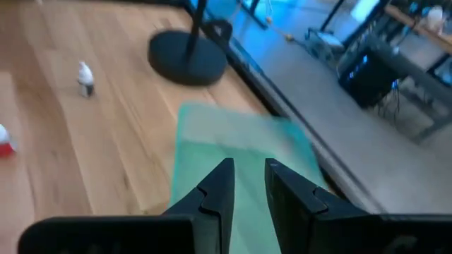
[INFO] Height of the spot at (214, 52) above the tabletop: 3.0cm
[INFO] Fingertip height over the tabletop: 18.5cm
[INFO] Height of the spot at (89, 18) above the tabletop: 0.0cm
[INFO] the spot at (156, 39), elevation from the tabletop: 2.7cm
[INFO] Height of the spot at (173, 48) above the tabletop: 2.8cm
